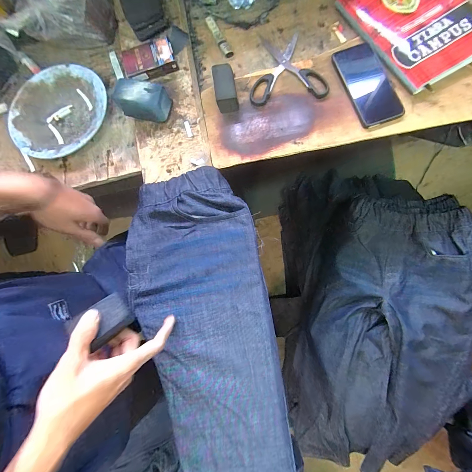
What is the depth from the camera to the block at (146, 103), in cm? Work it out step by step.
Opposite edges: (112, 96), (172, 105)
Actual size parallel to the image plane ≈ 10.9 cm
Size in pixels = √((172 - 112)² + (105 - 96)²) = 61 px
Focal length ≈ 240 px
Distance from the camera = focal length × actual size / size in pixels = 240 × 10.9 / 61 = 42.9 cm
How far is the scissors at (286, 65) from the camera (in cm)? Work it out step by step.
Opposite edges: (249, 91), (329, 91)
Actual size parallel to the image plane ≈ 15.6 cm
Size in pixels = 329 - 249 = 80 px
Distance from the camera = focal length × actual size / size in pixels = 240 × 15.6 / 80 = 46.8 cm
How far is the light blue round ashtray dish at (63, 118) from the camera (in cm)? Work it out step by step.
Opposite edges: (8, 111), (107, 111)
Actual size parallel to the image plane ≈ 19.2 cm
Size in pixels = 107 - 8 = 99 px
Distance from the camera = focal length × actual size / size in pixels = 240 × 19.2 / 99 = 46.5 cm
